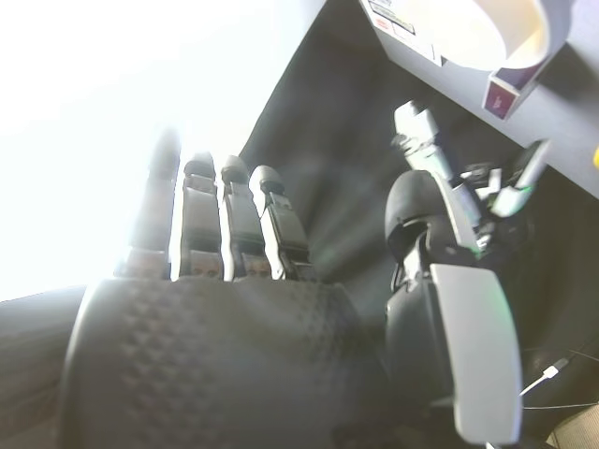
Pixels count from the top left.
- pixel (339, 95) z-depth: 88.1 centimetres
- pixel (338, 108) range from camera: 89.0 centimetres
- pixel (336, 72) camera distance: 86.6 centimetres
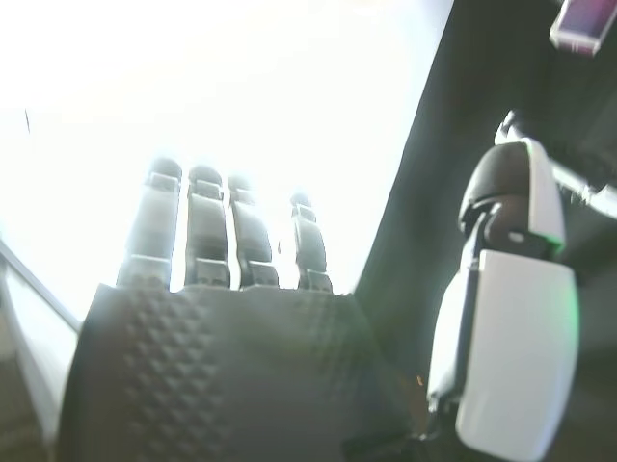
- pixel (456, 20) z-depth: 72.2 centimetres
- pixel (502, 110) range from camera: 73.4 centimetres
